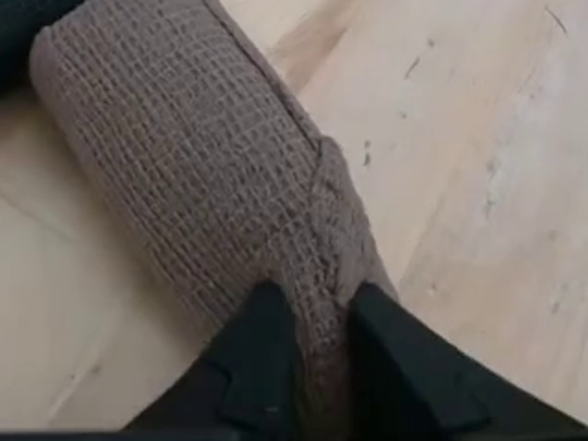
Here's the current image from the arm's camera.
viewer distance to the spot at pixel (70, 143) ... 0.11m.
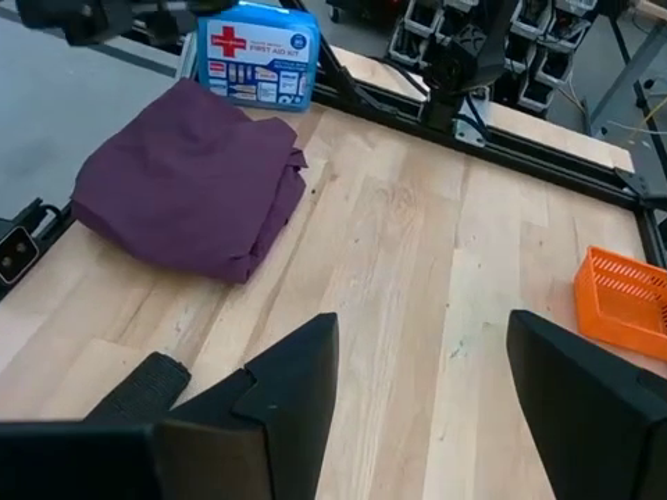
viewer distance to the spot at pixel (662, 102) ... 2.97m.
